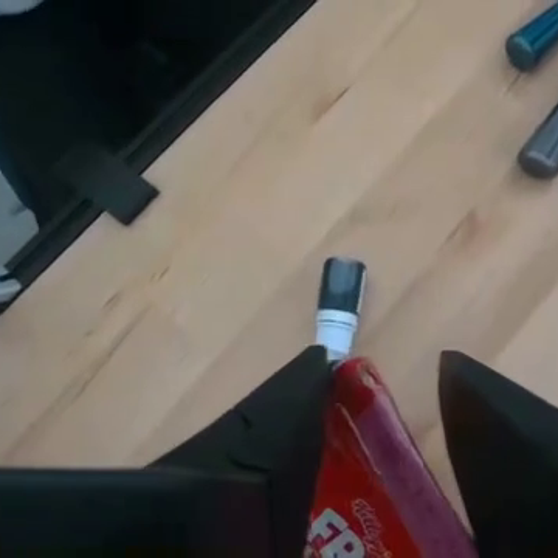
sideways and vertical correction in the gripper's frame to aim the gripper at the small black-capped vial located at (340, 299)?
left by 0.013 m / down by 0.025 m
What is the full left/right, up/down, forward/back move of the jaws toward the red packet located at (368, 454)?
left by 0.006 m / down by 0.006 m / back by 0.021 m
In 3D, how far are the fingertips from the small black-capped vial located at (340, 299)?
~0.103 m
